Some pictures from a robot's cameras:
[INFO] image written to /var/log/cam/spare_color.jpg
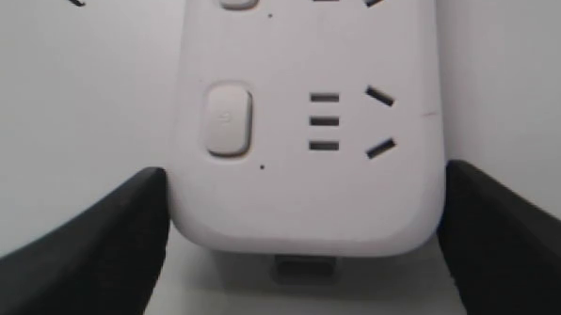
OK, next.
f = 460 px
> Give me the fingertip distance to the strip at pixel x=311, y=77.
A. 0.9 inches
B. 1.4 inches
B. 1.4 inches
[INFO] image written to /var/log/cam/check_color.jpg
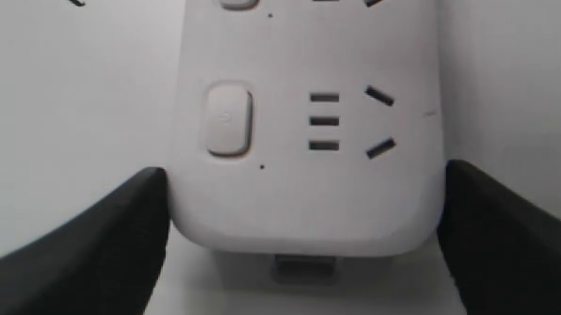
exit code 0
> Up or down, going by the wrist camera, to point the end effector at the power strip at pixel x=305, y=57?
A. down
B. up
B. up
